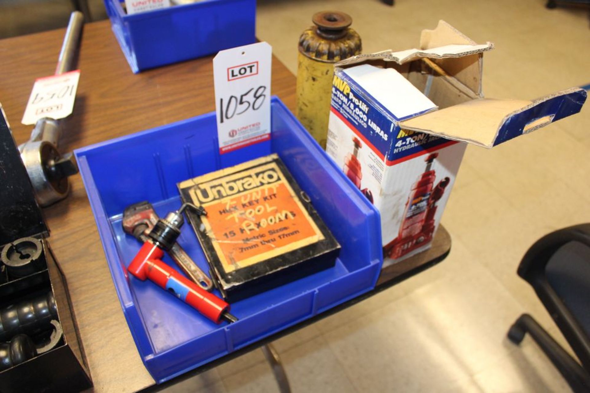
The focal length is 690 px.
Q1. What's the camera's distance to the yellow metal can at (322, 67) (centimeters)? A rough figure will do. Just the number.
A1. 100

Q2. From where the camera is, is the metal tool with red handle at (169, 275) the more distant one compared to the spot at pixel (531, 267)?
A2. no

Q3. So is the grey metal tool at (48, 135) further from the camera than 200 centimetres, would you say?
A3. no

